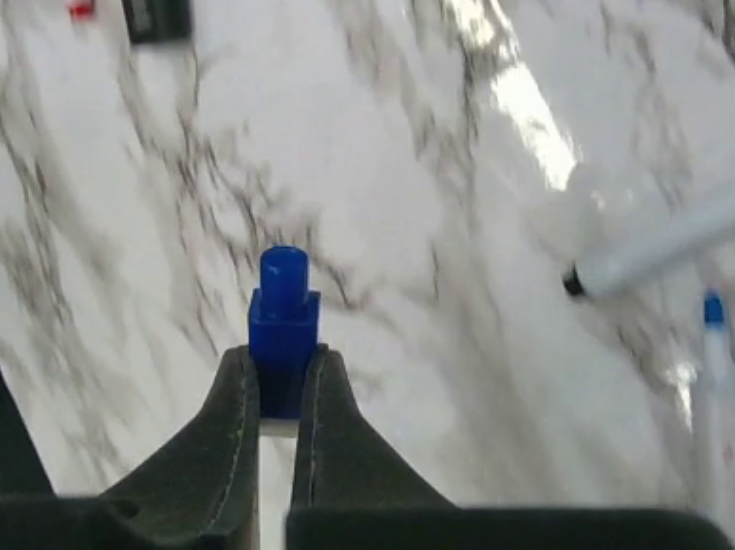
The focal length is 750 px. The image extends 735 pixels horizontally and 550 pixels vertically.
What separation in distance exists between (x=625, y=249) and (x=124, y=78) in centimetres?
18.6

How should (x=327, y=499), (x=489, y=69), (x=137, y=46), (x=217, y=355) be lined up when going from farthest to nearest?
(x=217, y=355)
(x=137, y=46)
(x=489, y=69)
(x=327, y=499)

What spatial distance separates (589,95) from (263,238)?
0.374ft

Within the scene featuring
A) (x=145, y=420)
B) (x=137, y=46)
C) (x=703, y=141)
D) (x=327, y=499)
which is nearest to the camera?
(x=327, y=499)

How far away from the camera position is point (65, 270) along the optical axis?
0.32 metres

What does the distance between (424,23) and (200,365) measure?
0.15 meters

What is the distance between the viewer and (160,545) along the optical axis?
0.04 metres

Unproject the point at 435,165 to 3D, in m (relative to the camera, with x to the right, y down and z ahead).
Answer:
(0.018, -0.030, 0.204)

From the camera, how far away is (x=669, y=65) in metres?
0.17

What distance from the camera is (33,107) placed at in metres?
0.30

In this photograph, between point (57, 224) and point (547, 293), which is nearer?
point (547, 293)

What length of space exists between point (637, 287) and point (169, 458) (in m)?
0.13

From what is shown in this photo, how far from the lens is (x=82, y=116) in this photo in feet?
0.94

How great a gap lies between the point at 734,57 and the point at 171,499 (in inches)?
5.72

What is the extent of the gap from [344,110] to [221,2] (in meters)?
0.06

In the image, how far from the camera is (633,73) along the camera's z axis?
17.1cm

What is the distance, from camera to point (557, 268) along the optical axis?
0.19 meters

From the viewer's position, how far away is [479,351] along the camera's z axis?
209mm

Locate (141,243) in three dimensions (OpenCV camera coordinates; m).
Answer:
(-0.087, -0.012, 0.282)

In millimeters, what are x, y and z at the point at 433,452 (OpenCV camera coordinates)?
(20, 53, 225)

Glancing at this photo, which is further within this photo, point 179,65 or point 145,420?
point 145,420

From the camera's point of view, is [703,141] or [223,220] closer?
[703,141]

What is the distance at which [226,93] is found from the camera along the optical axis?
24.1cm
